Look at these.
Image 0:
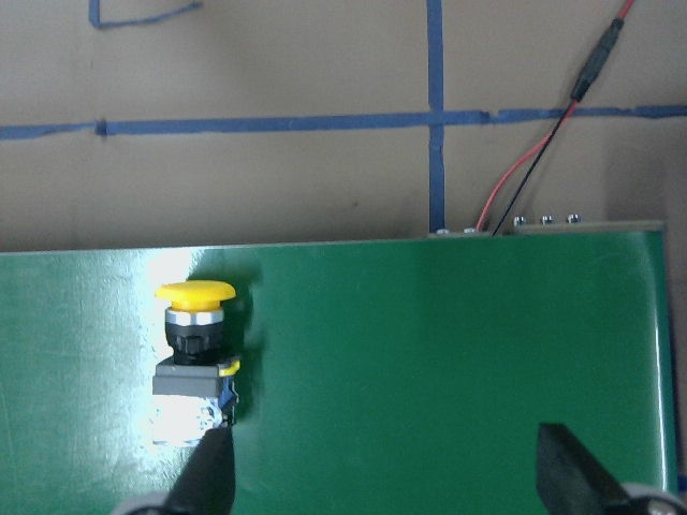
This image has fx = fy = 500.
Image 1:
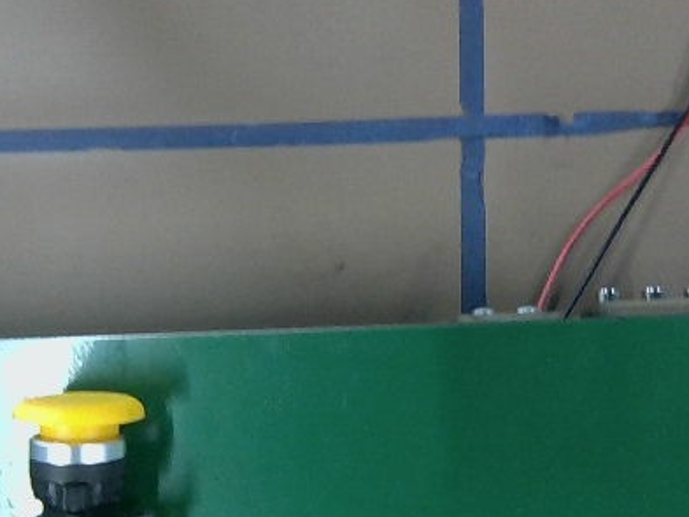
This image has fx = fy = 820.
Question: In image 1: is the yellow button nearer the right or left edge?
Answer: left

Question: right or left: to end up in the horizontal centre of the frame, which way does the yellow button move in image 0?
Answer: right

